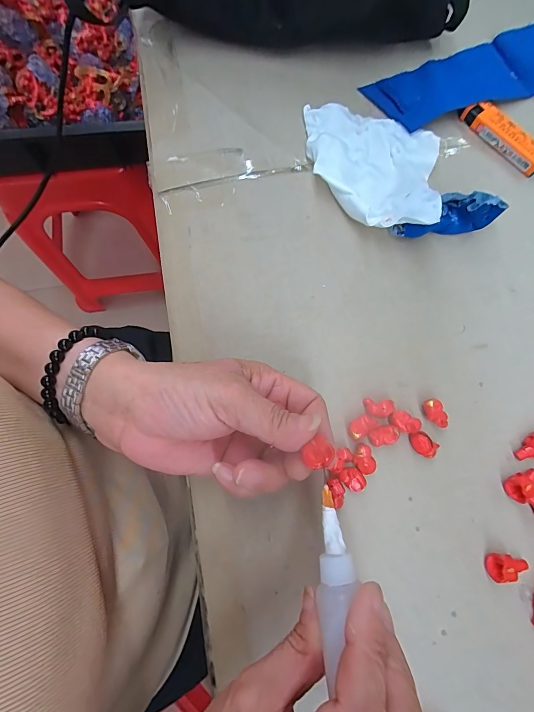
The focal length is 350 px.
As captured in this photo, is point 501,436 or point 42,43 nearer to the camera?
point 501,436

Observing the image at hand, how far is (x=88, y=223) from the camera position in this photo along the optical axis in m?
1.036

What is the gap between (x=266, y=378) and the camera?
0.707ft

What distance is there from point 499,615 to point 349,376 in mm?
186

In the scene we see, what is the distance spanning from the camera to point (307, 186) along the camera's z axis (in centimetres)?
29.2

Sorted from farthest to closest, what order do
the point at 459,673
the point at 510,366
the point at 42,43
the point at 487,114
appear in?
the point at 42,43
the point at 487,114
the point at 510,366
the point at 459,673

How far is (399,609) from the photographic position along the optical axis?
23.2 cm

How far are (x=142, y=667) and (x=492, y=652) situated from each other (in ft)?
0.846

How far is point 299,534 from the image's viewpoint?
0.240 meters

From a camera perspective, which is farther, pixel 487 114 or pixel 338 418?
pixel 487 114

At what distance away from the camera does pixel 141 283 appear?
2.932 ft

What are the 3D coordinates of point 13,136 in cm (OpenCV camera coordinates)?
(-35.4, -30.7, 49.0)

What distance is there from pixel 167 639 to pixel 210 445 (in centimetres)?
20.5

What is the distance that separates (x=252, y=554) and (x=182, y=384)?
0.449 feet

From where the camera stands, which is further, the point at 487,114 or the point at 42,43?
the point at 42,43

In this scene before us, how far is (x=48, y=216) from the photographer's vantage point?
65.7 cm

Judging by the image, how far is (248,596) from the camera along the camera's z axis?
238 mm

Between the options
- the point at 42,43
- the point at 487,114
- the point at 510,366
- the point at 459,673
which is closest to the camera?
the point at 459,673

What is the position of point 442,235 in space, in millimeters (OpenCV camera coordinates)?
(143, -99, 287)

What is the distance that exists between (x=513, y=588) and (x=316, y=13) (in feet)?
1.540

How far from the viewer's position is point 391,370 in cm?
26.7

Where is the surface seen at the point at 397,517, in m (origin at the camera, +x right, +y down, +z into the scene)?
(0.092, 0.113, 0.245)

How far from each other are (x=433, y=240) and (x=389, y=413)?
0.481 ft
